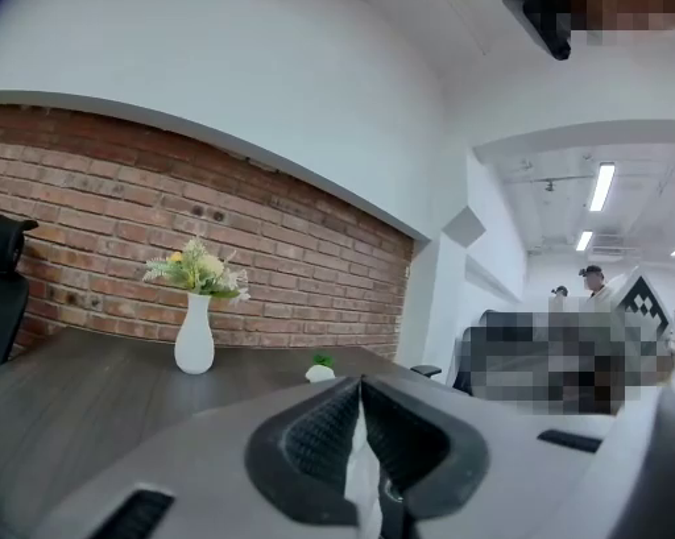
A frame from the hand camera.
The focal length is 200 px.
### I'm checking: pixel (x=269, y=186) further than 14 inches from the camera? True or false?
true

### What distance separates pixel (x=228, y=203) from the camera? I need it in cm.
approx. 64.3 centimetres

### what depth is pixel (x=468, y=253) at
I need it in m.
approx. 1.430 metres

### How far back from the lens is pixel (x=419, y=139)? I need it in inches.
approx. 41.9 inches

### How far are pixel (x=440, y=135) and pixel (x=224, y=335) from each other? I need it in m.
approx. 1.786 metres

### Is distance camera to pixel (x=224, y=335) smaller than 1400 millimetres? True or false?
true

